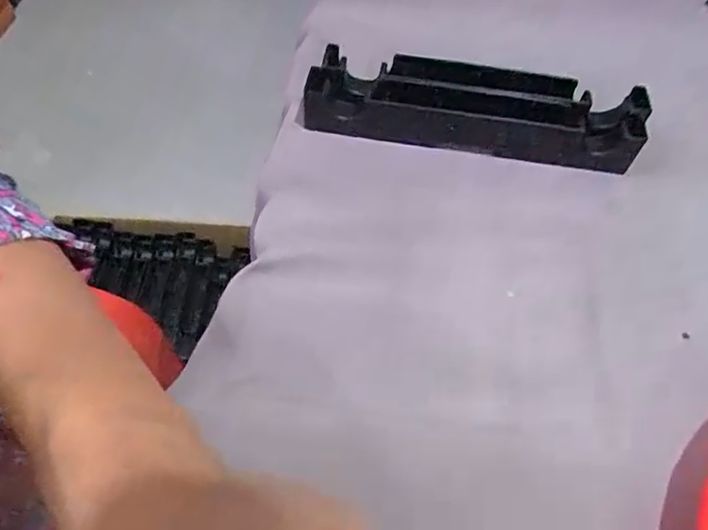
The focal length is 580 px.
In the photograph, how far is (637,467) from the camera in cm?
24.9

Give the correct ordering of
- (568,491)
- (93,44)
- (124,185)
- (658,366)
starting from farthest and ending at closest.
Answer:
(124,185) > (93,44) > (658,366) > (568,491)

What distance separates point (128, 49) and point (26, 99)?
0.36 meters

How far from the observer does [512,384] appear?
267mm

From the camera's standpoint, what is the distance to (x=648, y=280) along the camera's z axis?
1.024ft

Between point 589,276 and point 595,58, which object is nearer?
point 589,276

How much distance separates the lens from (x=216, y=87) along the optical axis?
1018 mm

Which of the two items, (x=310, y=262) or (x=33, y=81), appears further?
(x=33, y=81)

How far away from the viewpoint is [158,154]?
1355mm

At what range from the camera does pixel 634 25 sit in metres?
0.57

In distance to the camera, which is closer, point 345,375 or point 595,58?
point 345,375

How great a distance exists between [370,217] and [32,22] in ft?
4.01

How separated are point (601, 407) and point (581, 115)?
176 millimetres

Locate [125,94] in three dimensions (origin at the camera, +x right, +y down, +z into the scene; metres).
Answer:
(-0.492, -0.368, 1.259)

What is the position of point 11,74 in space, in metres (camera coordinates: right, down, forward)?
(-0.769, -0.428, 1.313)

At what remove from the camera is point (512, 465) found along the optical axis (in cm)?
24.6

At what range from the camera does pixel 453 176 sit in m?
0.35

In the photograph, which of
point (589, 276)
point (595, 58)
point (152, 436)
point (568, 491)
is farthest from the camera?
point (595, 58)

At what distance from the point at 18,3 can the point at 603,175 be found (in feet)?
4.27

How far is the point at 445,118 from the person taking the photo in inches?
13.76

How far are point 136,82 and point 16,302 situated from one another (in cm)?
114.0

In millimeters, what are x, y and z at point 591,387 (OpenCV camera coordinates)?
(109, 56, 268)

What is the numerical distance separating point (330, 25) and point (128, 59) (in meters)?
0.88
